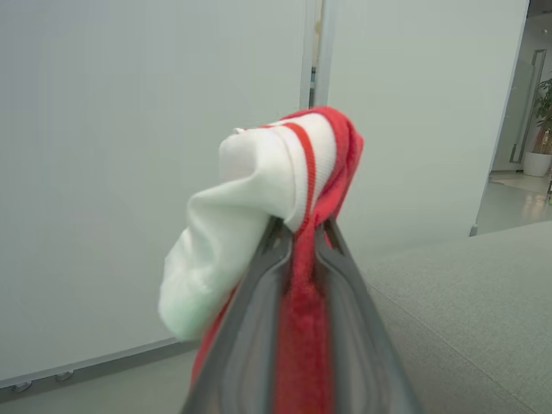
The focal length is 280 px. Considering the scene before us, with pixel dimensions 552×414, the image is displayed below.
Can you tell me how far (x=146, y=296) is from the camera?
70.1cm

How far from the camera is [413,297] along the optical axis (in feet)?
1.716

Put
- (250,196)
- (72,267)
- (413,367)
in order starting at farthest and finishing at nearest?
(72,267) > (413,367) > (250,196)

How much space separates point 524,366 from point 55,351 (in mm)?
887

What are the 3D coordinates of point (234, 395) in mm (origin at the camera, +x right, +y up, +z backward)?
(-7, -34, -52)

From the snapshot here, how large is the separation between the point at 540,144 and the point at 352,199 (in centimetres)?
498.4

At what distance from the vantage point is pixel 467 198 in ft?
3.992

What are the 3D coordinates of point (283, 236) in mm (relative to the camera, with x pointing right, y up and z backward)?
(2, -8, -81)

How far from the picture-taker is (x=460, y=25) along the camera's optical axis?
2.973ft

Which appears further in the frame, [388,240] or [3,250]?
[388,240]

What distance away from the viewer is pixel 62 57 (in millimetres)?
501

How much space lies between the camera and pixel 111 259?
0.641m

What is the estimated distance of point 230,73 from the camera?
2.090ft

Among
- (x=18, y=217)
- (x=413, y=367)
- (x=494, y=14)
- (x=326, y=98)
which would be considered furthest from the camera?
(x=494, y=14)

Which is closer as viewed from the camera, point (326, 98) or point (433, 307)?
point (433, 307)

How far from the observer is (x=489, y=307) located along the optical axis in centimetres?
46.8

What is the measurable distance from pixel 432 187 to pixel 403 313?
0.746m

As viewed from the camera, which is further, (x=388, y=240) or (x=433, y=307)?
(x=388, y=240)

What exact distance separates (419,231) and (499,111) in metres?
0.649

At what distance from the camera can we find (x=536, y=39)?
12.129 ft

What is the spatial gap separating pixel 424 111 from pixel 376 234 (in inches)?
18.37

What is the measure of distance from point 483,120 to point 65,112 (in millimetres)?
1408

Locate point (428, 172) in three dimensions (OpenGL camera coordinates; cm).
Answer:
(58.5, 13.4, -104.1)
